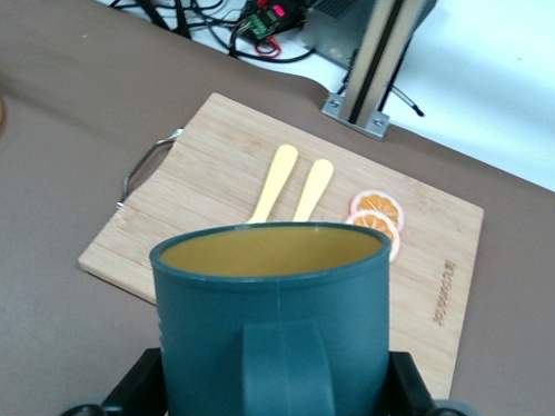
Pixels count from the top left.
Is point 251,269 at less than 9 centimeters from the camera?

No.

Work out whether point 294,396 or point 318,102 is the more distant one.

point 318,102

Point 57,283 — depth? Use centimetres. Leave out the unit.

37.1

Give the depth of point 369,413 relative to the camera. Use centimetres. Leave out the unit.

12.1

